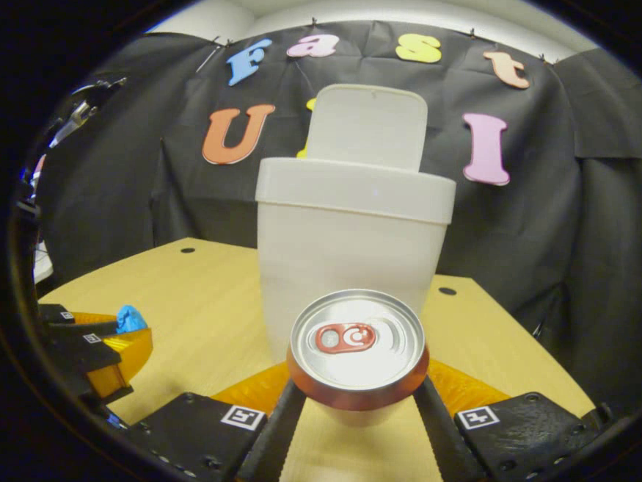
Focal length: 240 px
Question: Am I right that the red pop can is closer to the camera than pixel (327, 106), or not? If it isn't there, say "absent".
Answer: yes

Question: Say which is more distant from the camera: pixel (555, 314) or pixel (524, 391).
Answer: pixel (555, 314)

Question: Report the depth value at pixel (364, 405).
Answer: 2.9 in

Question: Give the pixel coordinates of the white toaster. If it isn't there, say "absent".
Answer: absent

